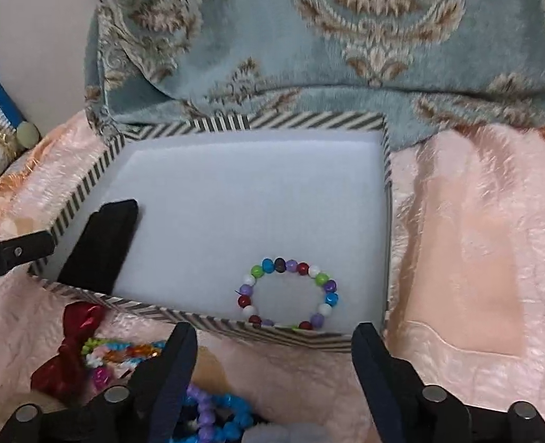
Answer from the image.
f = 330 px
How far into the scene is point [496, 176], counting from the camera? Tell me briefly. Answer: Estimated at 26.0 centimeters.
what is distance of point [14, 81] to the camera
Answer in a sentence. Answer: It's 57.2 centimeters away.
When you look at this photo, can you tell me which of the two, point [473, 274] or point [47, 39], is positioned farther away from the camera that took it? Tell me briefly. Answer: Probably point [47, 39].
